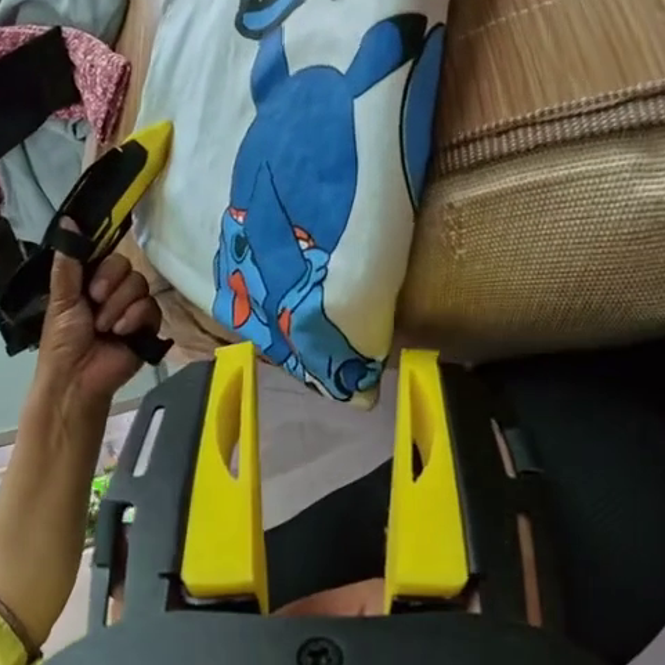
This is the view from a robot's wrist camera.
Operator: Which one is closer up, point 291,166 or point 234,279? Format: JSON
Robot: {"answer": "point 291,166"}
Operator: how far is it point 281,308 to point 331,184
Report lengths in cm. Format: JSON
Robot: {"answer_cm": 6.2}
Operator: how far away is point 331,184 from the camera in this shot
Report lengths in cm. Format: JSON
Robot: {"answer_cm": 14.6}
Operator: What distance is point 582,274 from the camera at, in cm? Format: JSON
Robot: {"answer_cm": 10.7}
